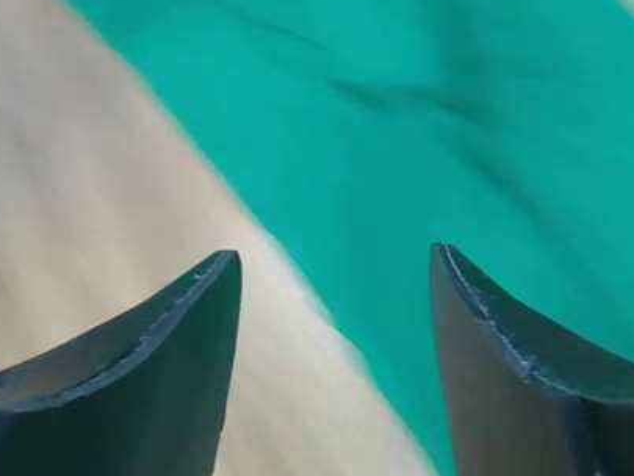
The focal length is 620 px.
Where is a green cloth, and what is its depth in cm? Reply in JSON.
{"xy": [403, 72], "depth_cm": 29.1}
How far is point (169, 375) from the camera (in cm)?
9.0
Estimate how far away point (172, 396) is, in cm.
9.1
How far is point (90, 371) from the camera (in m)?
0.077
